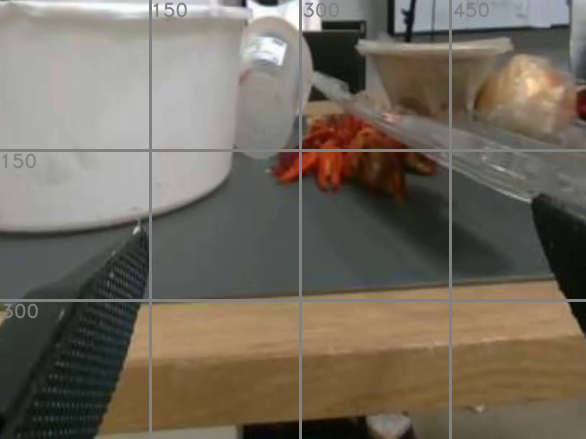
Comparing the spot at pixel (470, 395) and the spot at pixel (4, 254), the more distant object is the spot at pixel (4, 254).
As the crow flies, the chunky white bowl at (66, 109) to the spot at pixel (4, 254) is 6.3 cm.
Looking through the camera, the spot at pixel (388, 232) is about 24.8 cm away.
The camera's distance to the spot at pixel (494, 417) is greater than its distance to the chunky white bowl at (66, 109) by 111.0 cm.
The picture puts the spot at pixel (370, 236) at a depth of 24.3 cm.
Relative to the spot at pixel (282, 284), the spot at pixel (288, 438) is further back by 95.3 cm.
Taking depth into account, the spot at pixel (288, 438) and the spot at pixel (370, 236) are 99.5 cm apart.
